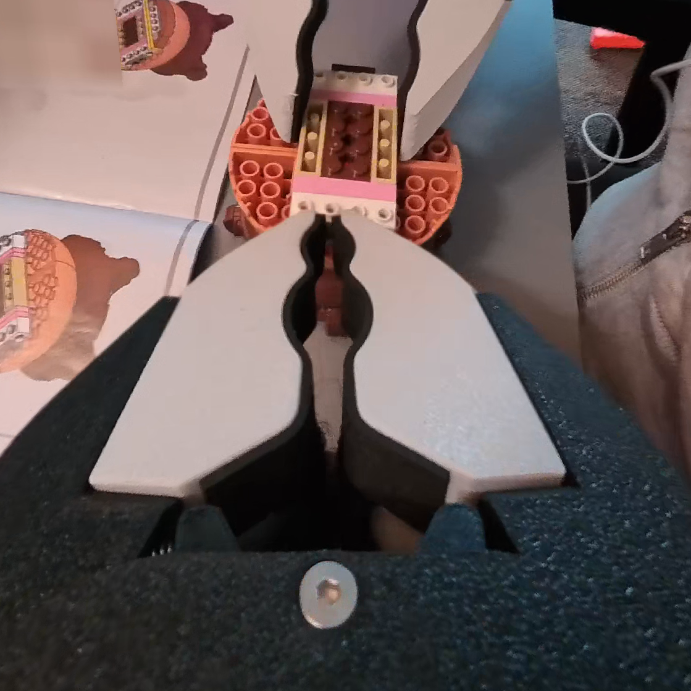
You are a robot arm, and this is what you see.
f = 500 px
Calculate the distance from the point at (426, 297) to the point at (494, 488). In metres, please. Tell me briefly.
Measured in 3D, the distance from the point at (426, 297) to the point at (494, 488) is 0.04 metres.

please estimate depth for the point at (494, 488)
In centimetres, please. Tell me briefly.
The range from the camera to the point at (494, 488) is 7 centimetres.

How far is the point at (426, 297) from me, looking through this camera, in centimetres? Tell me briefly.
Relative to the camera, the point at (426, 297) sits at a depth of 10 centimetres.

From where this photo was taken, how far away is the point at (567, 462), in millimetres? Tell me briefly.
The point at (567, 462) has a depth from the camera of 71 millimetres.

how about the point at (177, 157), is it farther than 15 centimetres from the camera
yes

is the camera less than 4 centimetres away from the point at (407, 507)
no

